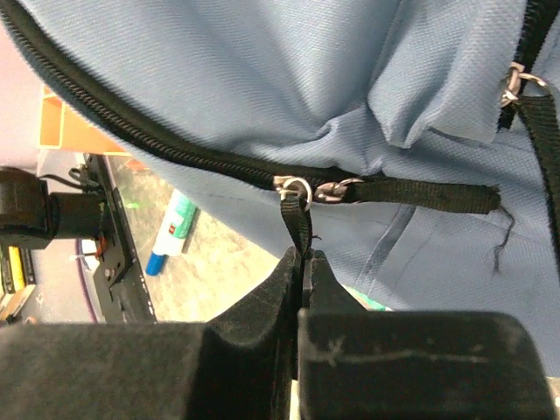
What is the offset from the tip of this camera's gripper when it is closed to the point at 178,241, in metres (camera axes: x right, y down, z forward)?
(-0.116, 0.015, 0.266)

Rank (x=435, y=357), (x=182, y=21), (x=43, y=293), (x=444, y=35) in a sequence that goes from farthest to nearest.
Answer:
1. (x=43, y=293)
2. (x=182, y=21)
3. (x=444, y=35)
4. (x=435, y=357)

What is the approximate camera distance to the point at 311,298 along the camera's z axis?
0.297 ft

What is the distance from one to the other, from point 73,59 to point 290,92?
0.071m

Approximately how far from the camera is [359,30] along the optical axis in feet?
0.371

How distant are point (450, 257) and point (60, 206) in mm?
496

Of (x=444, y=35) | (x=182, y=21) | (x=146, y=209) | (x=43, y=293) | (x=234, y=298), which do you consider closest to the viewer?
(x=444, y=35)

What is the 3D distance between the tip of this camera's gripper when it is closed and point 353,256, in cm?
2.8

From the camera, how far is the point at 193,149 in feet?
0.439

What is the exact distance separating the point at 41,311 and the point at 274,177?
0.801 m

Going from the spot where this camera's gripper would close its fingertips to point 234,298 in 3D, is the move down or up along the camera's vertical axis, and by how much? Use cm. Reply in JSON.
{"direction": "down", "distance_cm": 6.5}

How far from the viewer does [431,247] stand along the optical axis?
0.524 feet

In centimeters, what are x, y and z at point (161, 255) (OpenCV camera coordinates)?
(-13.2, 5.1, 44.7)

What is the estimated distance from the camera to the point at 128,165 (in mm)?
518

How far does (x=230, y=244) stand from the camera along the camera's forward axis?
1.219 ft

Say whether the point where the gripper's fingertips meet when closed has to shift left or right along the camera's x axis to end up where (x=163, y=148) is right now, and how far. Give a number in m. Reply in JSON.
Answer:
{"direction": "left", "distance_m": 0.050}

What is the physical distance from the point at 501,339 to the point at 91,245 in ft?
2.097

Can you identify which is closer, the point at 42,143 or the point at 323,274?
the point at 323,274

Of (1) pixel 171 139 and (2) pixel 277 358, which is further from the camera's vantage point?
(1) pixel 171 139

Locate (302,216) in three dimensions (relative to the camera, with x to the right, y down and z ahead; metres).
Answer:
(0.008, 0.002, 0.132)

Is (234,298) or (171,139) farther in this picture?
(234,298)

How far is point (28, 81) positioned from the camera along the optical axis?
0.687 meters

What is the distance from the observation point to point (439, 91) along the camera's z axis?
0.102 m

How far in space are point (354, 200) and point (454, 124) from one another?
42 millimetres

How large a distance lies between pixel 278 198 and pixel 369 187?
0.114 feet

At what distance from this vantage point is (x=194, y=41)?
0.411ft

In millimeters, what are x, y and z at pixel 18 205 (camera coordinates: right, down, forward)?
(-293, -6, 462)
